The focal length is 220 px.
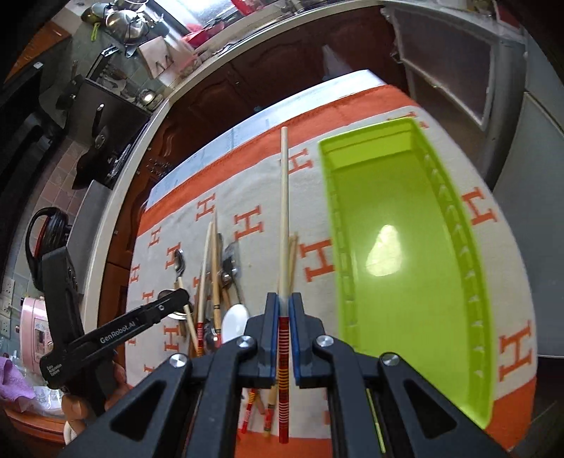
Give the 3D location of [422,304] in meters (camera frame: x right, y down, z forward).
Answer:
(0.120, 0.053, 0.152)

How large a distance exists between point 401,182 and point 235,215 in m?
0.227

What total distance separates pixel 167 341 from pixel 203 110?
1014 mm

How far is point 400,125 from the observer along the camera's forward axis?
18.3cm

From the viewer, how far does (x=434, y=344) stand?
13.3 centimetres

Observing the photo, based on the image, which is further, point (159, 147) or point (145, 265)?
point (159, 147)

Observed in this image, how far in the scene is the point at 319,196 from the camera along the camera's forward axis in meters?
0.249

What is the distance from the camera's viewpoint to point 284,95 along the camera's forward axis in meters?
0.843

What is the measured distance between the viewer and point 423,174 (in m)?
0.192

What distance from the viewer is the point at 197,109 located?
85.0cm

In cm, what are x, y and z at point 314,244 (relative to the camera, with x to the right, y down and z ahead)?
(3.4, 0.2, 22.9)

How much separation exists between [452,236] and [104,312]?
699 mm

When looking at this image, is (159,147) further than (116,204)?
Yes

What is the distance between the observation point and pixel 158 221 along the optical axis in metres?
0.443

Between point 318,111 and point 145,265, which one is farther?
point 145,265

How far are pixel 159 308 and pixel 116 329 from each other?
5.6 cm

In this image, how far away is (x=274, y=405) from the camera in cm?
17.6
